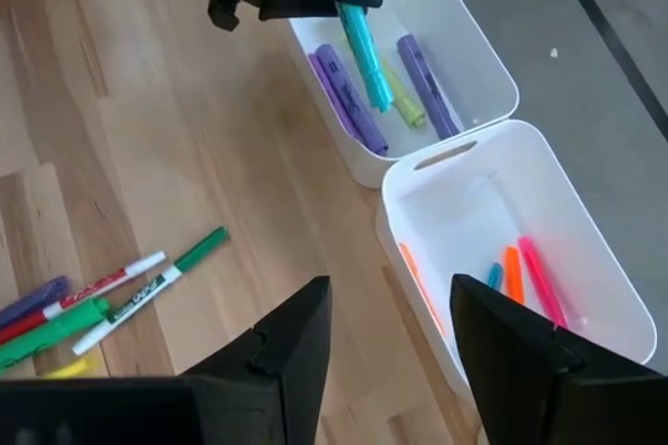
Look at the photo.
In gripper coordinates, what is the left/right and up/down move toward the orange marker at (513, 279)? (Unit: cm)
right by 12.5 centimetres, down by 11.1 centimetres
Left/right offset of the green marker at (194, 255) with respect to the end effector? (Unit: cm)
left by 13.9 centimetres
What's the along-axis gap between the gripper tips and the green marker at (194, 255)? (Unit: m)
0.193 metres
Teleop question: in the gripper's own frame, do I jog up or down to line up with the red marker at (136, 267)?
down
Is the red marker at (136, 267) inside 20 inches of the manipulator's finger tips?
yes
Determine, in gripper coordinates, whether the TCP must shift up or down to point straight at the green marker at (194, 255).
down
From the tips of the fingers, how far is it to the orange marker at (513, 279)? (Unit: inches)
10.6 inches
